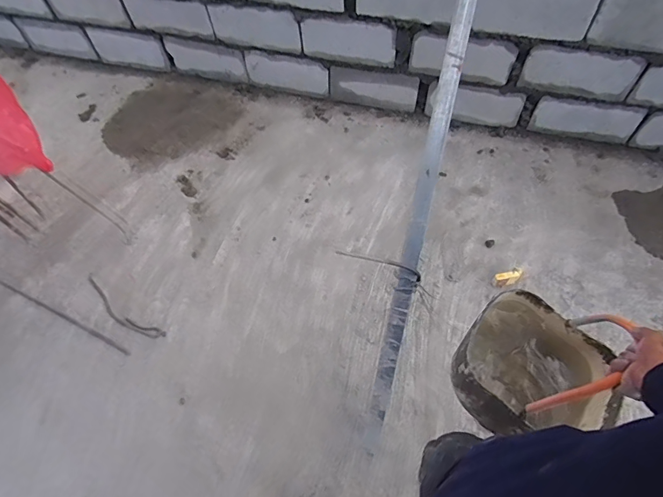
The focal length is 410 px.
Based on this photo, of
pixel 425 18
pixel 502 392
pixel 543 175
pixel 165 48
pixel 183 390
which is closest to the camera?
pixel 502 392

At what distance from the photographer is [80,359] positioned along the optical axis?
1.353m

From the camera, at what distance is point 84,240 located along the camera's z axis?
157.9 cm

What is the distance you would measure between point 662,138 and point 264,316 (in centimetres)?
170.4

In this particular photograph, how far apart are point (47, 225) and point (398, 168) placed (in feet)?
4.597

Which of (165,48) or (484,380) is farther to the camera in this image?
(165,48)

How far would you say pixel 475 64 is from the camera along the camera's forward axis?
155.7 cm

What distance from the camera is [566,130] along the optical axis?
171.7 cm

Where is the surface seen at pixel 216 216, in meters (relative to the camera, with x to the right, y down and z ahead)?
(-0.452, -0.128, 1.628)

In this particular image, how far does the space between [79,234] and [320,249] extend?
933 mm

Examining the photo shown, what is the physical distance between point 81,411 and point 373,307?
3.190 ft

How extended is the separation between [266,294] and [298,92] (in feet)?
3.213

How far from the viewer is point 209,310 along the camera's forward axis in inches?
56.51

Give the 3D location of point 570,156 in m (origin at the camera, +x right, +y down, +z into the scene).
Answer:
(0.974, -0.374, 1.686)

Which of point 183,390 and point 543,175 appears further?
point 543,175

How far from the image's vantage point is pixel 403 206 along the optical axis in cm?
160.3

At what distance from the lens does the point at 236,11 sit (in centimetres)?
164.1

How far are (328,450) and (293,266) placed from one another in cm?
62.1

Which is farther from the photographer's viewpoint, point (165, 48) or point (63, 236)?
point (165, 48)

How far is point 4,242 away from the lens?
5.056 ft

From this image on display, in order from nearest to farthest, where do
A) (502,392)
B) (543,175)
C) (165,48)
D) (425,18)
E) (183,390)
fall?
(502,392) < (183,390) < (425,18) < (543,175) < (165,48)

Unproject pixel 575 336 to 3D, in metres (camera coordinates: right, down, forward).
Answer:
(0.521, 0.187, 0.882)

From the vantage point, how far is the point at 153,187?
66.07 inches
